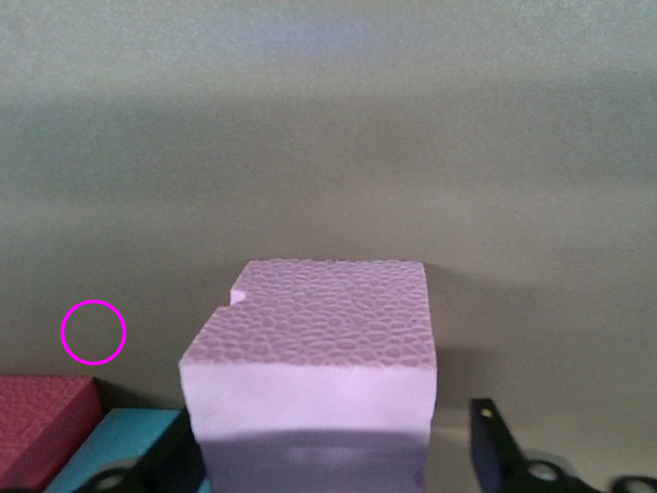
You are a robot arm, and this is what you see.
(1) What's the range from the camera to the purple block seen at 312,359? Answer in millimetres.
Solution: 106 millimeters
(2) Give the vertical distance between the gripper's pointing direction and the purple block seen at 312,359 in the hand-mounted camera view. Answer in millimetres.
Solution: Up 39 millimeters
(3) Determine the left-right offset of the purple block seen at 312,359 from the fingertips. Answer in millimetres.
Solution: Left 4 millimeters
